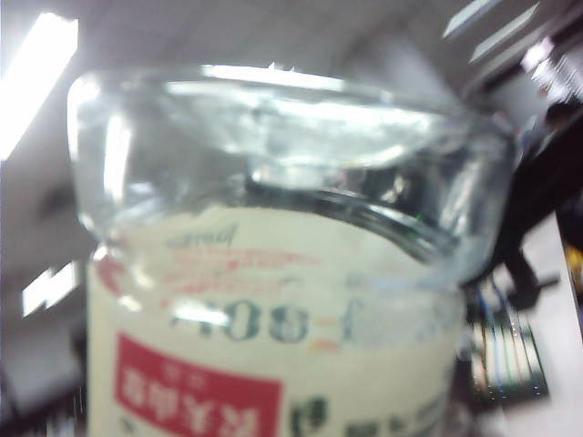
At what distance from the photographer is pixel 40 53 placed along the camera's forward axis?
1.623m

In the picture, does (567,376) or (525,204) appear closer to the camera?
(525,204)

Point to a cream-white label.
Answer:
(274, 300)

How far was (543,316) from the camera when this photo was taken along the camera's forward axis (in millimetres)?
1044

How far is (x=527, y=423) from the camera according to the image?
2.257 feet

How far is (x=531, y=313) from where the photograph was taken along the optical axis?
109.4 cm

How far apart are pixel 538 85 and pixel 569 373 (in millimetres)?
5379

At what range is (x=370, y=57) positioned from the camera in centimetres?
355.7

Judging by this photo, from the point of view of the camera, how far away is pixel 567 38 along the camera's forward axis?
5.086m

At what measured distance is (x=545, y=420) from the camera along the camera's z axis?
0.675 metres

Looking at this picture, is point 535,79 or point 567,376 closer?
point 567,376

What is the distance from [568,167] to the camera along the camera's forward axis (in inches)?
14.10

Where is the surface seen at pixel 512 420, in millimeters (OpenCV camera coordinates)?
(370, 349, 721)

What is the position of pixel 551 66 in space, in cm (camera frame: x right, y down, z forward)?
(311.1, -189.5, 511.3)

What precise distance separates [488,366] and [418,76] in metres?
3.195

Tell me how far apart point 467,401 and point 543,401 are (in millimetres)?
129

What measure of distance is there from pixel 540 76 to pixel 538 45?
0.429m
